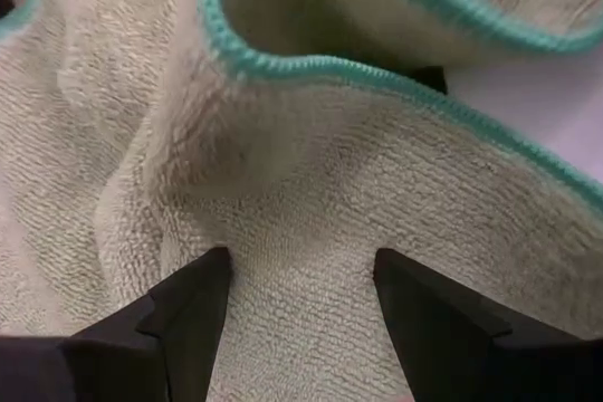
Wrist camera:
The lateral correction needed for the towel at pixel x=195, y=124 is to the left.
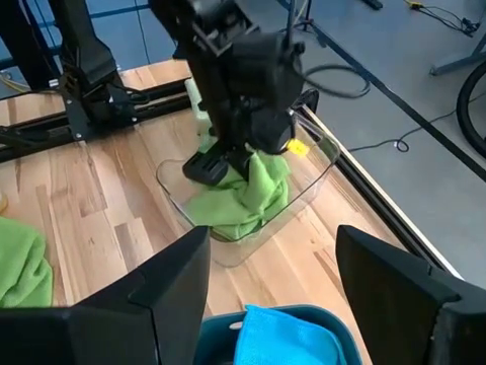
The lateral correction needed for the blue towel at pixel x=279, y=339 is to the right.
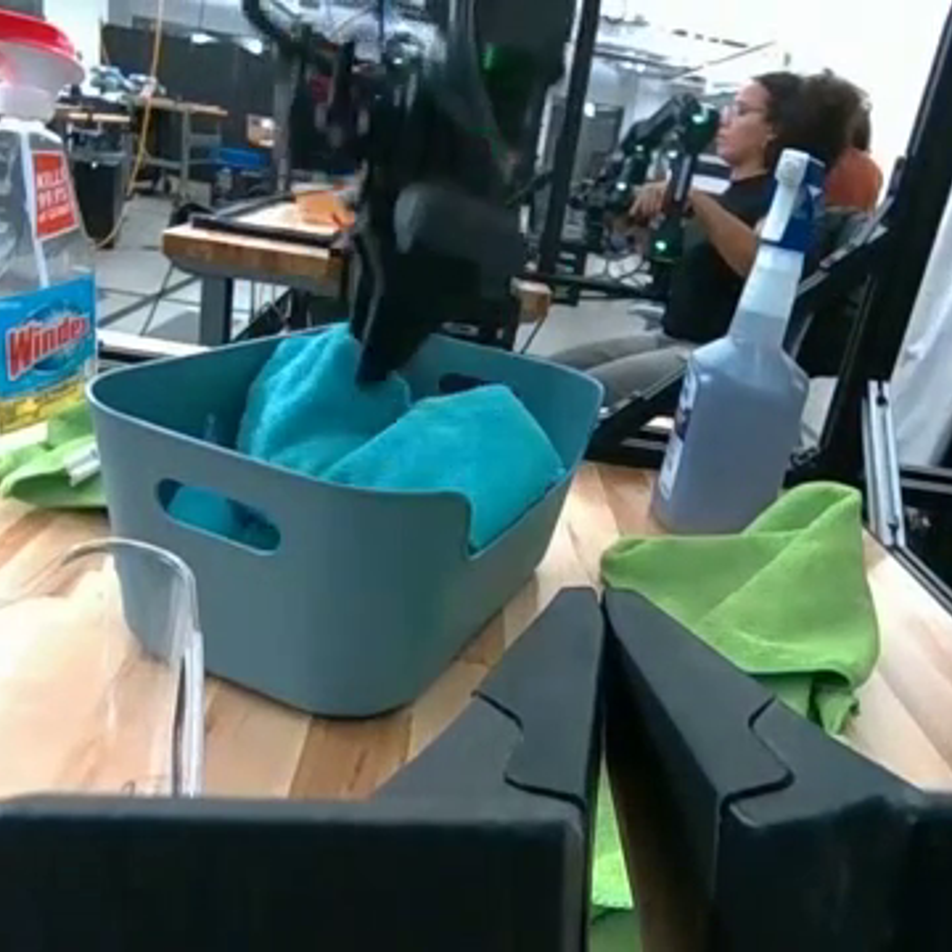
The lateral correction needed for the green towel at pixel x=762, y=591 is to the right.
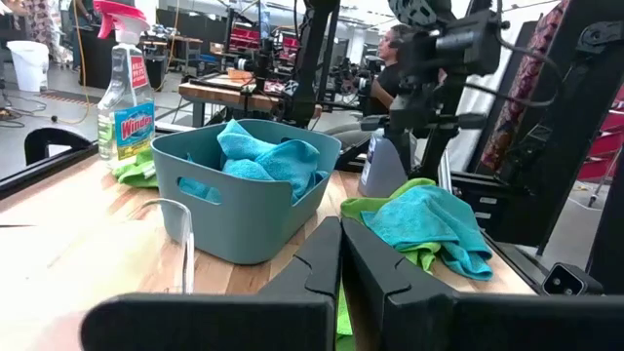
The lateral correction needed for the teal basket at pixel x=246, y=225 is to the left.
